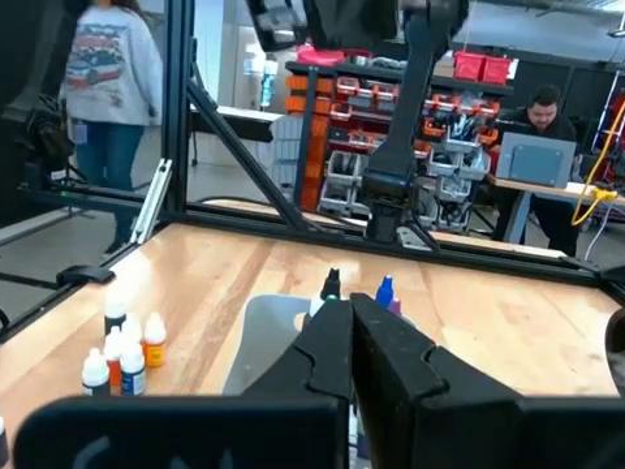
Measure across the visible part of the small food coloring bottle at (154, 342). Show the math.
Physical size ≈ 4.7 cm
Opposite edges: (154, 313), (154, 366)
Size in the image = 366 − 313 = 53 px
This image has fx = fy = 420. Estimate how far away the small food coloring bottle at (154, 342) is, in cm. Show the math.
Depth = focal length × physical size / size in the image = 420 × 4.7 / 53 = 37.2 cm
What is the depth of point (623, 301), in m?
0.63
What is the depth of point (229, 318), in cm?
46.1
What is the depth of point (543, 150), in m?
2.13
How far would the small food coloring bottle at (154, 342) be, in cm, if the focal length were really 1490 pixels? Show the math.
Depth = focal length × physical size / size in the image = 1490 × 4.7 / 53 = 132.1 cm
